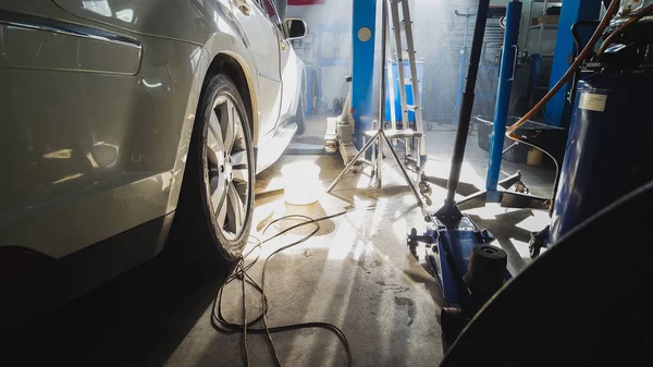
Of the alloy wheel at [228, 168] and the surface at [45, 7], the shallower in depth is the surface at [45, 7].
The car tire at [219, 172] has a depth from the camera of fifty-seven inches.
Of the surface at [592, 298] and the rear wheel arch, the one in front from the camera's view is the surface at [592, 298].
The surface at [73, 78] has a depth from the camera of thirty inches.
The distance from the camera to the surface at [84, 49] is thirty-one inches.
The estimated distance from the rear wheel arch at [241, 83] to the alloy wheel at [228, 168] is fourteen inches.
